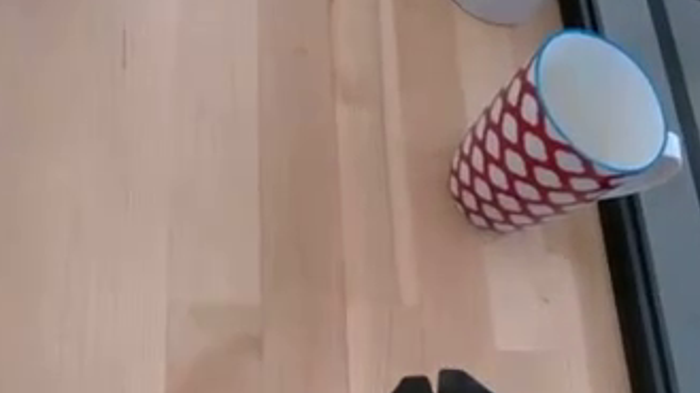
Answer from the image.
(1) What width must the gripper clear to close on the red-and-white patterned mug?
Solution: 7.6cm
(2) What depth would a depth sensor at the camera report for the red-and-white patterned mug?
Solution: 33.1cm
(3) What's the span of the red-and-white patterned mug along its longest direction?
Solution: 12.3cm
